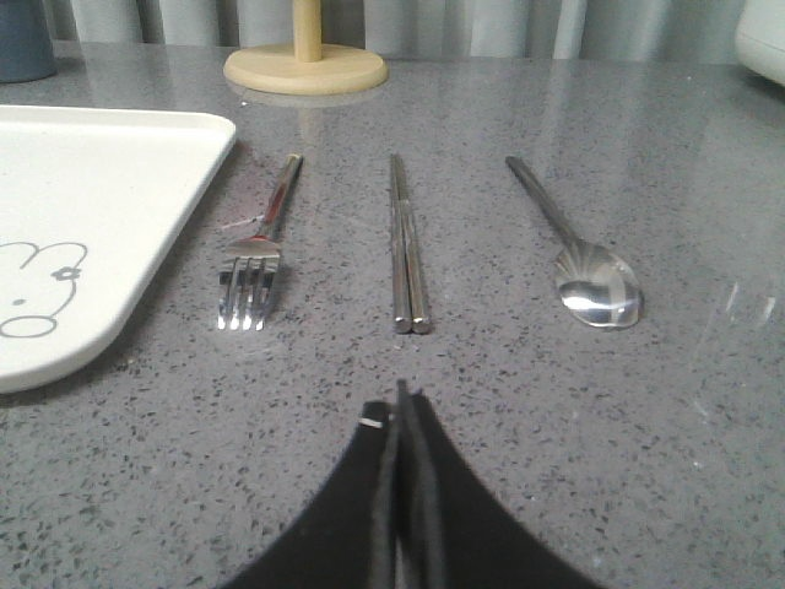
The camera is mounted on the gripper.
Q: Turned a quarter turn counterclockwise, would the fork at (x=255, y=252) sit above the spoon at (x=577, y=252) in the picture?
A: no
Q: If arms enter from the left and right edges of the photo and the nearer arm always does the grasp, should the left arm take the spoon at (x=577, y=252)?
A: no
